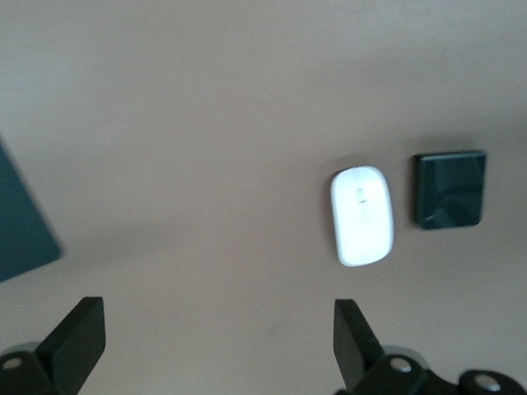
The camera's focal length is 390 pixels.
The Euclidean distance from the gripper fingertips to the white mouse located at (362, 212) is 28 centimetres.
